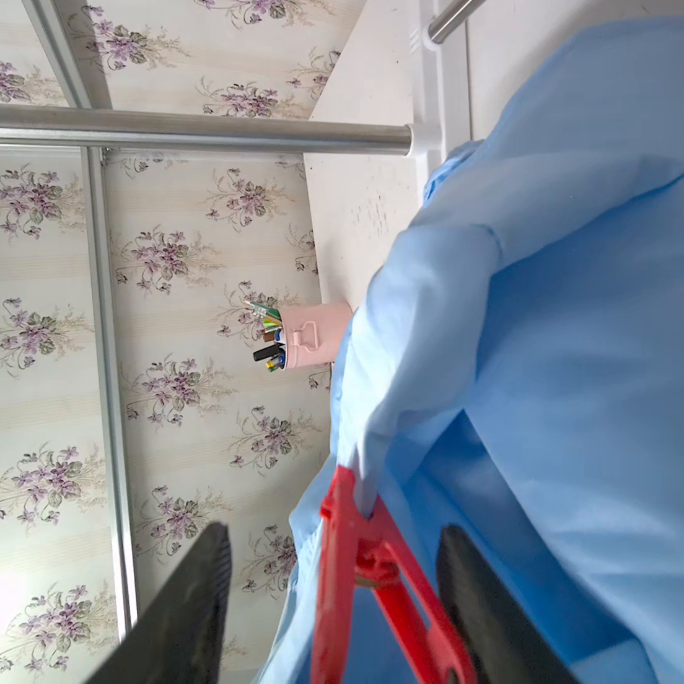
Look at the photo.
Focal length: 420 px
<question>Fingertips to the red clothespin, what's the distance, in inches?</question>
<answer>0.4</answer>
